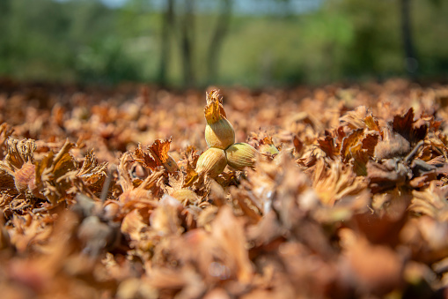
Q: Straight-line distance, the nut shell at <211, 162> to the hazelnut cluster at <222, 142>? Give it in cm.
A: 1.7 centimeters
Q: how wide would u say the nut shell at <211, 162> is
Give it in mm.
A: 18 millimeters
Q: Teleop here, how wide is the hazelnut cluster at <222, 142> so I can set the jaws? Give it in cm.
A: 4.2 centimeters
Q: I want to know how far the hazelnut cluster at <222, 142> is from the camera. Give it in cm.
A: 31.7 centimeters
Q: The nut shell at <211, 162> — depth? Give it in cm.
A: 30.5 centimeters
